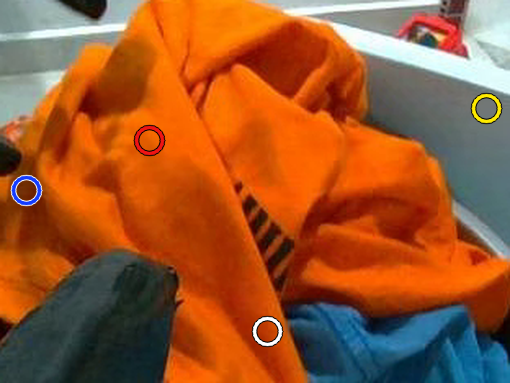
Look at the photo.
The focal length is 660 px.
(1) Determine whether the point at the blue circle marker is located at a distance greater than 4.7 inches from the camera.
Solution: Yes
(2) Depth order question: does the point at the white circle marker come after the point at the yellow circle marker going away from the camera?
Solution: No
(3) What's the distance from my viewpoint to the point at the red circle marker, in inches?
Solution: 10.0 inches
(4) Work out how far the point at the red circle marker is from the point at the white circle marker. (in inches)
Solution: 3.2 inches
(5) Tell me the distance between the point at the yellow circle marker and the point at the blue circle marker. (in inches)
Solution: 10.2 inches
